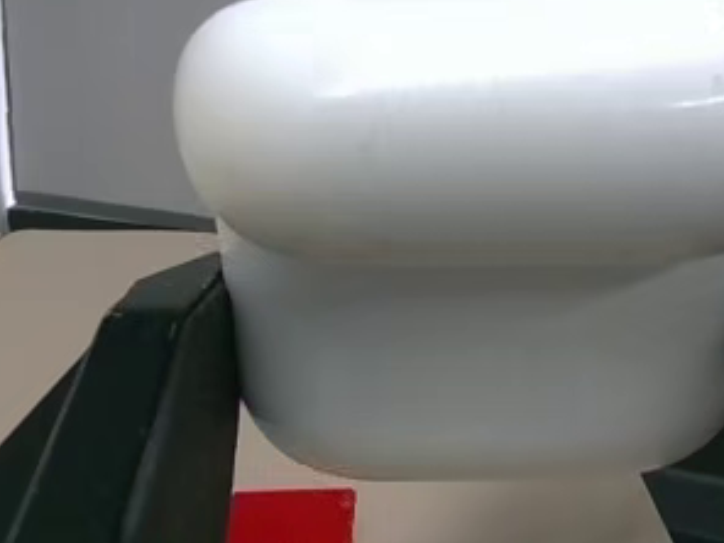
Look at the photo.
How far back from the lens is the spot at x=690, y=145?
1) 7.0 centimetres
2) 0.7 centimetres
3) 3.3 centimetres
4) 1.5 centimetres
1)

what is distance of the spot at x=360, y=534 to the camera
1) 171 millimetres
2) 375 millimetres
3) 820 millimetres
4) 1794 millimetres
2)

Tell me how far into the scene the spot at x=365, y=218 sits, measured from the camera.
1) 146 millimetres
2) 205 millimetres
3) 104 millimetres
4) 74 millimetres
4)

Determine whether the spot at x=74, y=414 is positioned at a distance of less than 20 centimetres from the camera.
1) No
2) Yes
2)

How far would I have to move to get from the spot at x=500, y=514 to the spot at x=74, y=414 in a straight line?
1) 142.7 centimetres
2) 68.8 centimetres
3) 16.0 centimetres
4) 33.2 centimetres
4)

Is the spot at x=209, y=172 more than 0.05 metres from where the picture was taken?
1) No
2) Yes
2)

